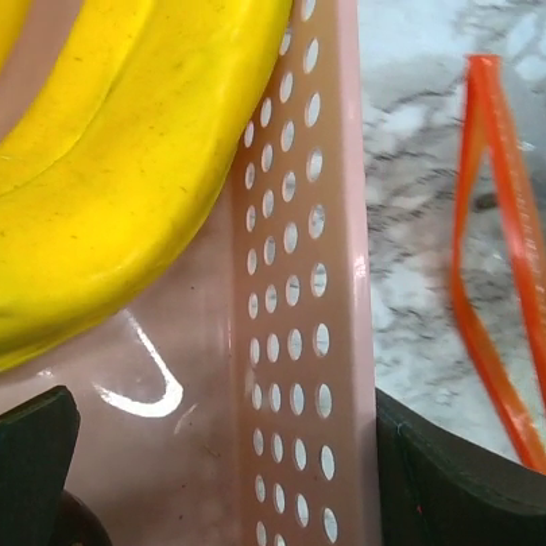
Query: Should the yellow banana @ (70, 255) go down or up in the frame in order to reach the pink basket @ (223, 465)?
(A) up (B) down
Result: (B) down
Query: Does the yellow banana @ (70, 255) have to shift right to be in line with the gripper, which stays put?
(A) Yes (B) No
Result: (A) Yes
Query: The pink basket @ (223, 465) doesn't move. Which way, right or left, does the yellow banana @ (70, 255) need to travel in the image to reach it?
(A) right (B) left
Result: (A) right
